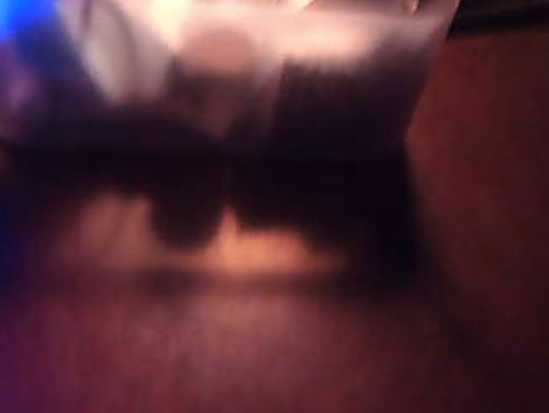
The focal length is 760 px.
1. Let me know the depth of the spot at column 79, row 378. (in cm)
It's about 27.2 cm away.
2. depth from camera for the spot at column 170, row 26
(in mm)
Somewhere near 315 mm.
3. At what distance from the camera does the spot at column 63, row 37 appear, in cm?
I'd estimate 31.0 cm.
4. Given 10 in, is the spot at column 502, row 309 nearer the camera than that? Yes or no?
No.
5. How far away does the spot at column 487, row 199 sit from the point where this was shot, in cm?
Somewhere near 39.0 cm.
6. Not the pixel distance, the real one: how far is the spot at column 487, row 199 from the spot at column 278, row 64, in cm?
About 12.8 cm.
